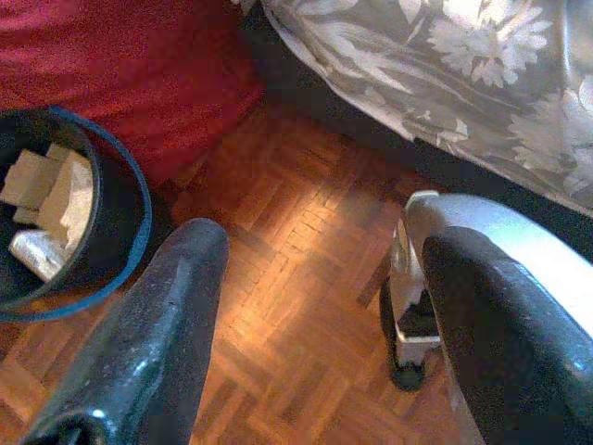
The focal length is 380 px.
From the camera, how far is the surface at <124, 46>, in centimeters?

The depth is 50.7 centimeters.

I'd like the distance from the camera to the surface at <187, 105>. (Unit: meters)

It's 0.635 meters away.

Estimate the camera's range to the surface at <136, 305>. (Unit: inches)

About 2.5 inches from the camera.

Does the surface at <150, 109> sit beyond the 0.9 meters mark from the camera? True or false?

False

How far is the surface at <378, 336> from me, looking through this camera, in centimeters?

I'd estimate 66.2 centimeters.

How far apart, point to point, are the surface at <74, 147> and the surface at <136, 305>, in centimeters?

roughly 64.0 centimeters

